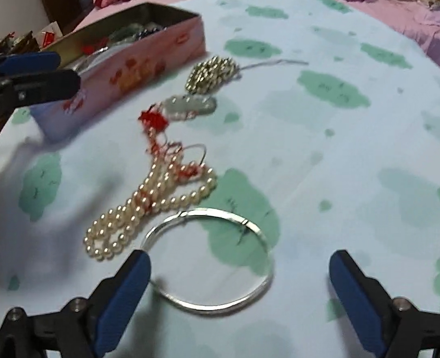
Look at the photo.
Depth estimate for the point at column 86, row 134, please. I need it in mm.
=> 202 mm.
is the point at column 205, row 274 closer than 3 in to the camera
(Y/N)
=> N.
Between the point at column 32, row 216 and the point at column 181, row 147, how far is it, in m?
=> 0.133 m.
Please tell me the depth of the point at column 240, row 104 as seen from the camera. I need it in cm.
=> 20.0 cm.
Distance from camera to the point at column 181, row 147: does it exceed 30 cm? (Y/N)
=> N.
